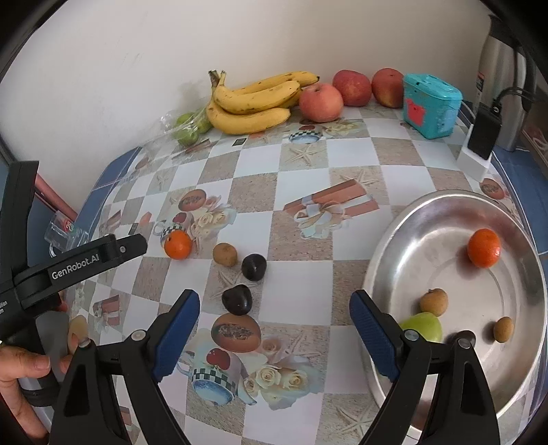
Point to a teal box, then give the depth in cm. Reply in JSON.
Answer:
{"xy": [430, 104], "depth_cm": 18.6}

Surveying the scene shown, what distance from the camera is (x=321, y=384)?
14.2 cm

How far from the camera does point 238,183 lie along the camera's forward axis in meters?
0.29

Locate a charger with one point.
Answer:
[481,137]

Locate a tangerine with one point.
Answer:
(484, 247)

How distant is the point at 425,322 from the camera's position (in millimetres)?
117

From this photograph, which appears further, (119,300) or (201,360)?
(119,300)

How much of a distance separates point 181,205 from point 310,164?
0.20 m

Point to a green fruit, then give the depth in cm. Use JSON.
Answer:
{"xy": [423, 326], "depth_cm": 11.6}

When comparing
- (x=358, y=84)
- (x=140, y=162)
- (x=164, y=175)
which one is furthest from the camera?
(x=140, y=162)

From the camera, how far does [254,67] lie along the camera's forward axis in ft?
1.14

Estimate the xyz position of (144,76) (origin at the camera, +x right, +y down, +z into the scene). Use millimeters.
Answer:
(-338, -419, 354)

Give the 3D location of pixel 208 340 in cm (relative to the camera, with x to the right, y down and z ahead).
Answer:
(-6.6, 10.8, 19.0)

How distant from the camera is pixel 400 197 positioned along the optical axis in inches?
8.04

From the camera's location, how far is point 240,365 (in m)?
0.17

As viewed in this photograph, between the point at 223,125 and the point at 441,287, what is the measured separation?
40.7cm

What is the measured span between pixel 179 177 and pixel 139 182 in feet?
0.44

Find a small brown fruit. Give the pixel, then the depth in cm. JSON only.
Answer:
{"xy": [224, 254], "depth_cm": 21.1}

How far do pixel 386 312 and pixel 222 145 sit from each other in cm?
36.1

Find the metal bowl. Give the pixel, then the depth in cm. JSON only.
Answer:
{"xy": [404, 236], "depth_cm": 16.5}

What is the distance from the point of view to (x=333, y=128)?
29.3 cm

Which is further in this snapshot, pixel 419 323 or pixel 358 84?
pixel 358 84

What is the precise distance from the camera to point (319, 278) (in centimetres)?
19.2
